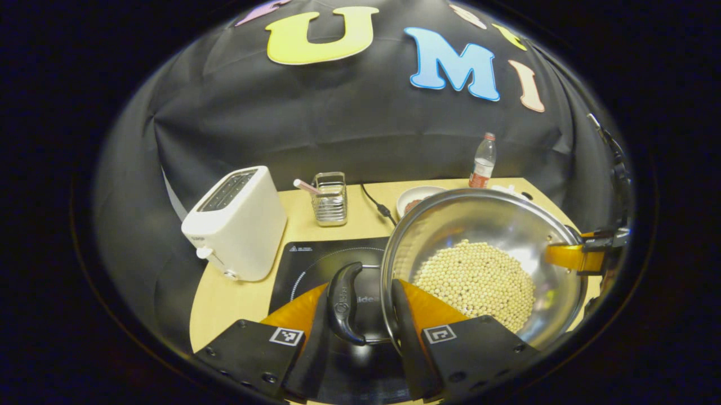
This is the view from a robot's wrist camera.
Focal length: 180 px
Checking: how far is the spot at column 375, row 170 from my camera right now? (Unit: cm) about 57.2 cm
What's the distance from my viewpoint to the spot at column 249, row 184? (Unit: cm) about 29.4 cm
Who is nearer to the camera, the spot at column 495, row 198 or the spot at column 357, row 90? the spot at column 495, row 198
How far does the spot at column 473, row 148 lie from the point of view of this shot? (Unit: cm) about 53.0 cm
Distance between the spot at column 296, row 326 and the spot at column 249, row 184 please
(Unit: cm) about 30.5 cm
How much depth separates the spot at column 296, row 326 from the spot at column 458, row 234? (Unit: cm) about 16.0 cm
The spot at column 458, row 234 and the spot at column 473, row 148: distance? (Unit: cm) about 48.8 cm
